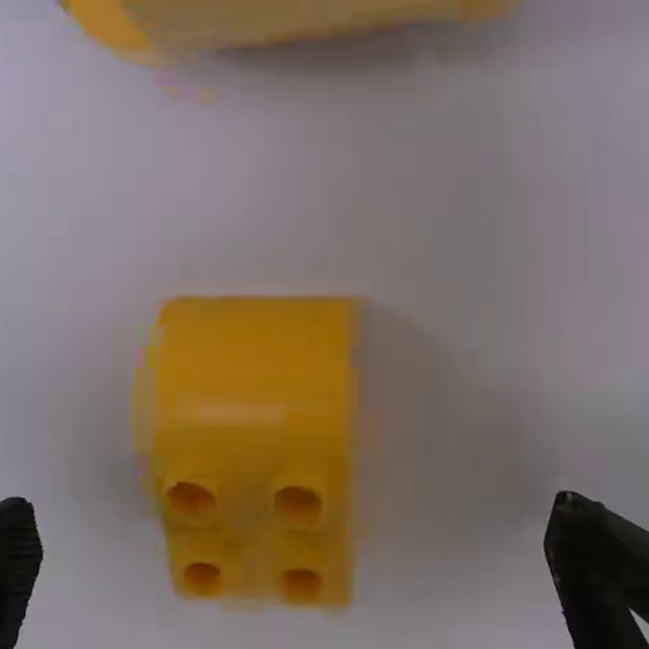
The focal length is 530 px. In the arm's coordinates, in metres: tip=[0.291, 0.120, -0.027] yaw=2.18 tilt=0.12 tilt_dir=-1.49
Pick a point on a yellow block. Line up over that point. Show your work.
Yellow block: pixel (245, 398)
Going straight down, the gripper lands at: (290, 525)
Error right in the image: about -0.005 m
Error up in the image: about 0.031 m
Image right, in the arm's axes = (cos(yaw), sin(yaw)) = (cos(2.18), sin(2.18)) = (-0.572, 0.820)
Image up, in the arm's axes = (-sin(yaw), cos(yaw)) = (-0.820, -0.572)
Move = error right * image right + error up * image up = -0.005 * (-0.572, 0.820) + 0.031 * (-0.820, -0.572) = (-0.023, -0.022) m
Target = tip + move = (0.291, 0.120) + (-0.023, -0.022) = (0.268, 0.098) m
Length of the move = sqrt((-0.023)^2 + (-0.022)^2) = 0.032 m
Lined up to begin with (within 0.02 m)? 0.032 >= 0.02, so no
